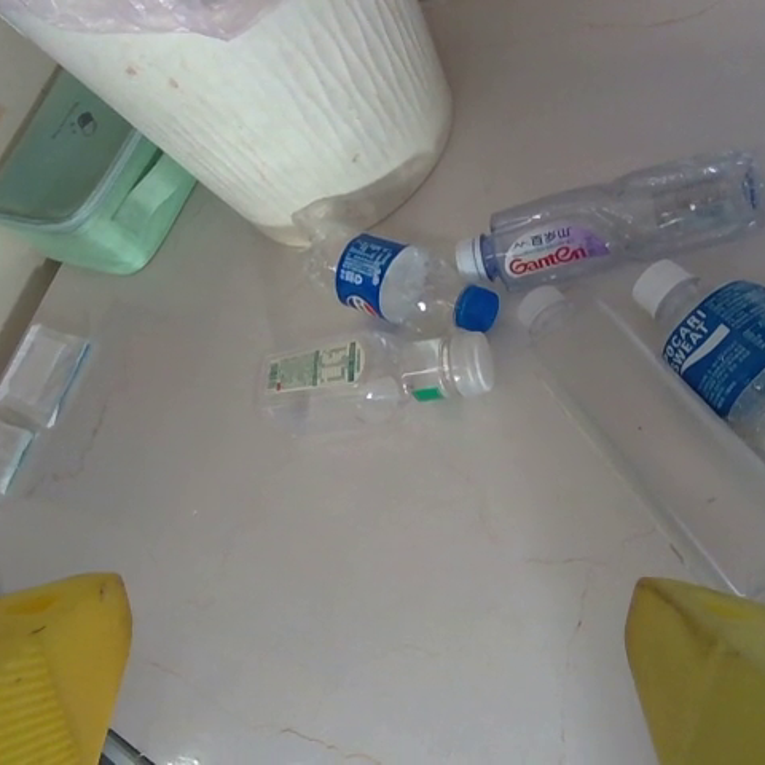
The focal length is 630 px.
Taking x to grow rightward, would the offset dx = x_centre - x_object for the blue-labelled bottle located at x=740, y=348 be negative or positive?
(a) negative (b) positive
(a) negative
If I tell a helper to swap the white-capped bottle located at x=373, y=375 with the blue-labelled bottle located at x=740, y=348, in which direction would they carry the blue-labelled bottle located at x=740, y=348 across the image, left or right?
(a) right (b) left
(b) left
